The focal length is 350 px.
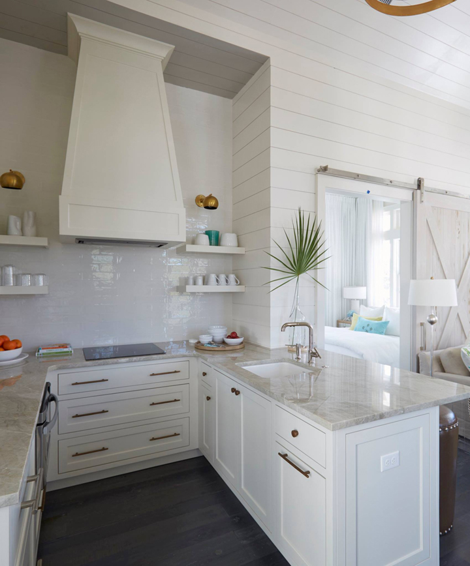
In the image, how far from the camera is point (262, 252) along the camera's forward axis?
293cm

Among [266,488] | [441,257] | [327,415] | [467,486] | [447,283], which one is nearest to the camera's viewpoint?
[327,415]

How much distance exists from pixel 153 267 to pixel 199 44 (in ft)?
6.03

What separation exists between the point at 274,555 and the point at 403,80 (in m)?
3.99

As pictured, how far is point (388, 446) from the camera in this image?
150cm

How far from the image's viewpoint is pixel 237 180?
3.42 meters

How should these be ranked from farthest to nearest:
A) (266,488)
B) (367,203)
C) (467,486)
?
(367,203) → (467,486) → (266,488)

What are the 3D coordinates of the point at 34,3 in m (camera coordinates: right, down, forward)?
(-1.35, -1.88, 2.36)

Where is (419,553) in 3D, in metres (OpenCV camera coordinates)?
(0.84, 1.23, 1.59)

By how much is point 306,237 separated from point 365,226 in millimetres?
4838

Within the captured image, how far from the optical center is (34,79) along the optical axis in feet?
9.16

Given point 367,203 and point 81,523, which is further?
point 367,203

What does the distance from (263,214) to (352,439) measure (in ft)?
6.41

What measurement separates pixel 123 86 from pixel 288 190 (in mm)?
1503

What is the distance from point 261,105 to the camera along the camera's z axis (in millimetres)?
2977

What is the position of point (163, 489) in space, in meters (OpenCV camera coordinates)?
(-0.49, 1.42, 2.40)

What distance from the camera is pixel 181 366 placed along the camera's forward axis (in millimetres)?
2732

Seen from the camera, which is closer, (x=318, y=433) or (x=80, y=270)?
(x=318, y=433)

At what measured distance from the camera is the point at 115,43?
262 cm

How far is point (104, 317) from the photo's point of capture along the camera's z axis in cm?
298

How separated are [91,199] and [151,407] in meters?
1.58

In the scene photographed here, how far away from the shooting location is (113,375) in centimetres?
251

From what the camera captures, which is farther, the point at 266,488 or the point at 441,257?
the point at 441,257
